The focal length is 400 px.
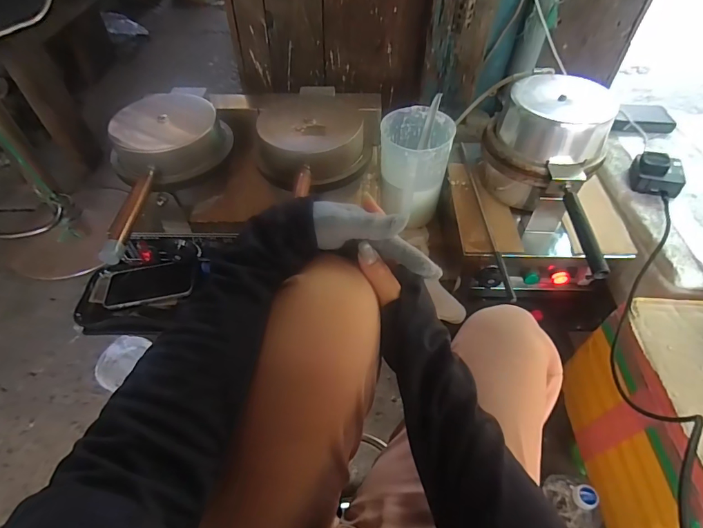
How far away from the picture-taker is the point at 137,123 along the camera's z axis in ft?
2.130

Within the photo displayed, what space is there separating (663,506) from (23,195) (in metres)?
1.739

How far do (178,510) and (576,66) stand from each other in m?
1.270

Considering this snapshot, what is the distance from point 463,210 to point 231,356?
53.1 cm

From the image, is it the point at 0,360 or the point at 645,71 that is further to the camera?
the point at 645,71

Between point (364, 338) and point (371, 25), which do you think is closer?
point (364, 338)

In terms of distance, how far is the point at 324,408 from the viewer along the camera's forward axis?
316mm

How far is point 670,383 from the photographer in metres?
0.503

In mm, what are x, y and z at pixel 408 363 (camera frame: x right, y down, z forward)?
(48, 83, 336)

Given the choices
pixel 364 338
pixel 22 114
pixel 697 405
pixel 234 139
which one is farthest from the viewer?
pixel 22 114

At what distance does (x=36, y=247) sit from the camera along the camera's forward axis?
1069mm

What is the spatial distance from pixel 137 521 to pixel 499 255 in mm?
567

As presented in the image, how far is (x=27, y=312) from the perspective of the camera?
1.031 meters

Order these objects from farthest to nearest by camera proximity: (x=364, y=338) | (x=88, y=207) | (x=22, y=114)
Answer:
(x=22, y=114) → (x=88, y=207) → (x=364, y=338)

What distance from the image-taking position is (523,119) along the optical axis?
0.631m

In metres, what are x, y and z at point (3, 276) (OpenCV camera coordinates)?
(-0.943, 0.033, 1.087)

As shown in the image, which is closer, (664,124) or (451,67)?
(664,124)

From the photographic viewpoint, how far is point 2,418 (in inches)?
33.11

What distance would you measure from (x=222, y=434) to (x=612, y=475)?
1.962ft

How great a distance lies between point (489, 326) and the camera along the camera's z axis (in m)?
0.485

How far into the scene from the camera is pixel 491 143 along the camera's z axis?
0.669 m

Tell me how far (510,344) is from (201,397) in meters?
0.353

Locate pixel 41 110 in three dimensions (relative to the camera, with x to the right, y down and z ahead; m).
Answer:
(-0.936, -0.462, 1.210)
